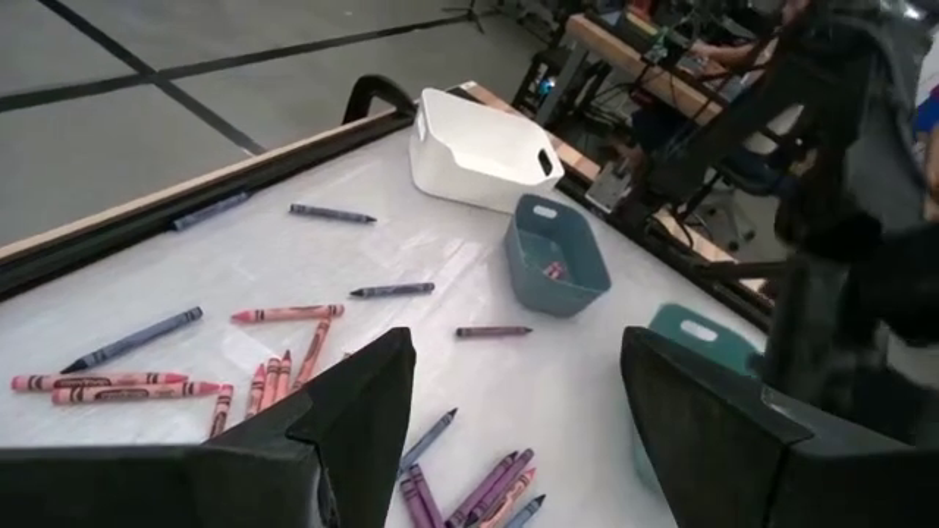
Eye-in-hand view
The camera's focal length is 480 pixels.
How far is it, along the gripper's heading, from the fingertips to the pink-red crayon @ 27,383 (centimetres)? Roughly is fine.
Approximately 15 cm

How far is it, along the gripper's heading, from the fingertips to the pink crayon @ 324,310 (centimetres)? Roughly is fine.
Approximately 29 cm

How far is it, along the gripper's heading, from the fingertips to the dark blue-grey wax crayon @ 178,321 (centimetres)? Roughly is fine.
Approximately 22 cm

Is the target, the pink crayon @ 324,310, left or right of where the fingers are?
Left

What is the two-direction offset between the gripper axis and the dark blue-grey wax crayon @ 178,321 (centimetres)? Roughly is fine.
Left 23 cm; down 10 cm

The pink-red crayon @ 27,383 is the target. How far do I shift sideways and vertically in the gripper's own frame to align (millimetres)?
Left 286 mm; down 110 mm

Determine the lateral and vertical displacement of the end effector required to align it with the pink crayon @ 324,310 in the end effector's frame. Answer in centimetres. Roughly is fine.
Left 14 cm; down 12 cm

